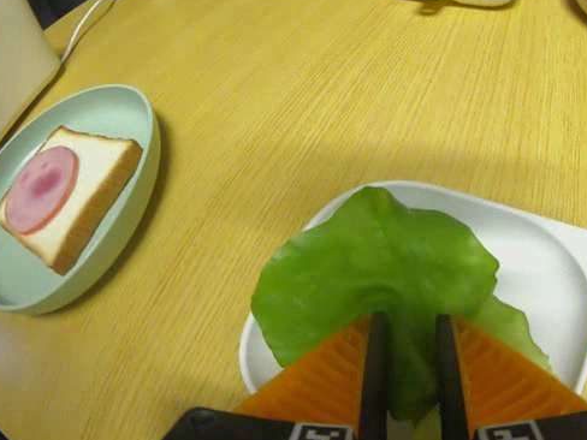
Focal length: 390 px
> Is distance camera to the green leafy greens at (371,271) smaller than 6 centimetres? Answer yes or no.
no
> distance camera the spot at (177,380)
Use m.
That's 0.178 metres.
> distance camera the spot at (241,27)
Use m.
Roughly 0.361 metres.
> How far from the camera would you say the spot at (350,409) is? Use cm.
I'd estimate 9.2 centimetres.
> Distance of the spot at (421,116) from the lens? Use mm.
225 millimetres, roughly.
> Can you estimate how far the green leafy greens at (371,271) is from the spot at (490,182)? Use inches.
I'd say 3.6 inches.
